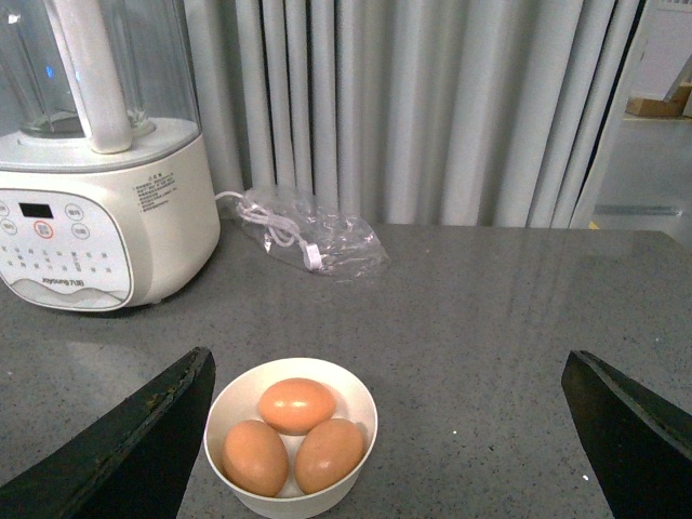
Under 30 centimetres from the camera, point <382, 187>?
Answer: no
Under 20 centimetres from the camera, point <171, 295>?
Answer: no
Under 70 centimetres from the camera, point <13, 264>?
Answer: yes
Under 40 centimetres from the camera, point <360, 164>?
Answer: no
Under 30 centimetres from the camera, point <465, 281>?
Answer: no
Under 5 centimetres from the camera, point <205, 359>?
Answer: no
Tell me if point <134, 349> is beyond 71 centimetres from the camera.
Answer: no
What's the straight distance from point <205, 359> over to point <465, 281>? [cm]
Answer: 47.5 centimetres
